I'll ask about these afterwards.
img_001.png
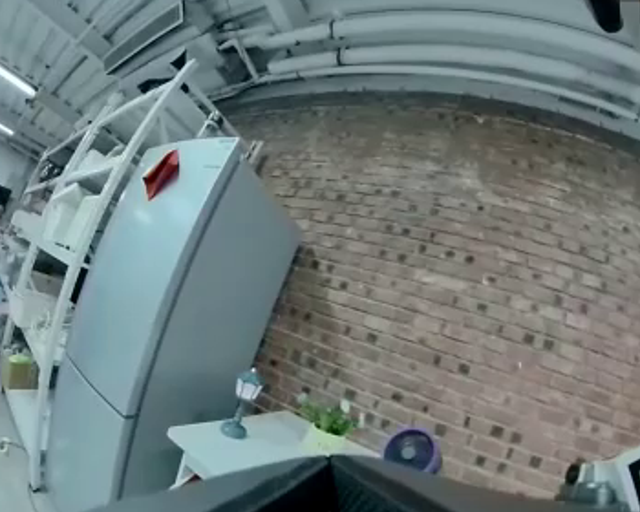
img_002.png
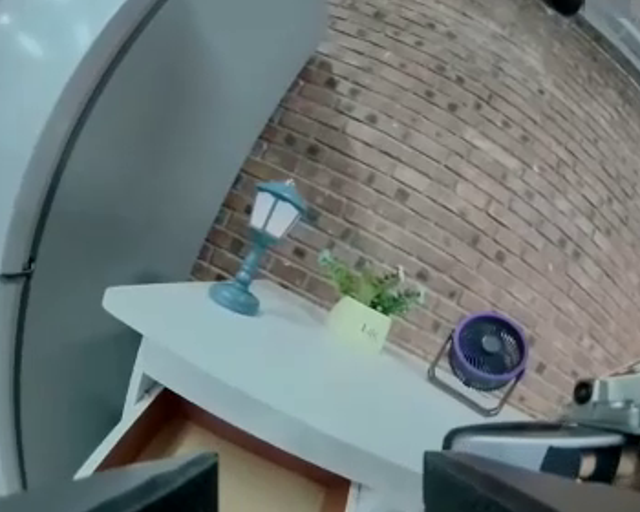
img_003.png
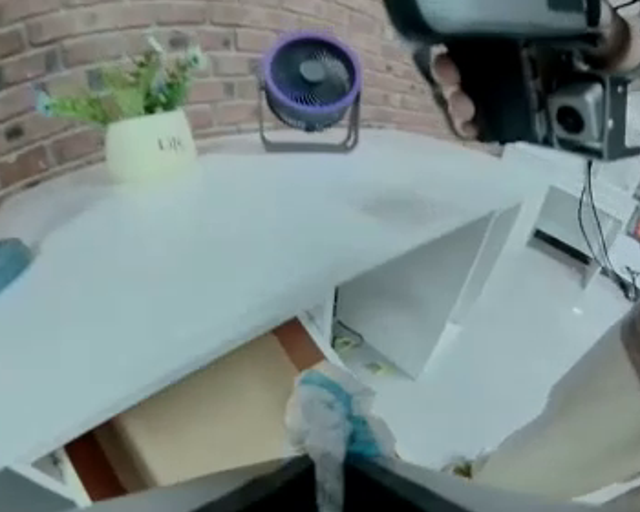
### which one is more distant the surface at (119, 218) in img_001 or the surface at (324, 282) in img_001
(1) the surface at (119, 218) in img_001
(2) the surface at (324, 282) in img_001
2

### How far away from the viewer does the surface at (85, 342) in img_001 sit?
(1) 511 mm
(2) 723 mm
2

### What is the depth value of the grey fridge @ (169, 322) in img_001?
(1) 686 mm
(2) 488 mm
1

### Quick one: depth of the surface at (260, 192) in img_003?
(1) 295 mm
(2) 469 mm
1

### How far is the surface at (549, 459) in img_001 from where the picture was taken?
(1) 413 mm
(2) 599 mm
2

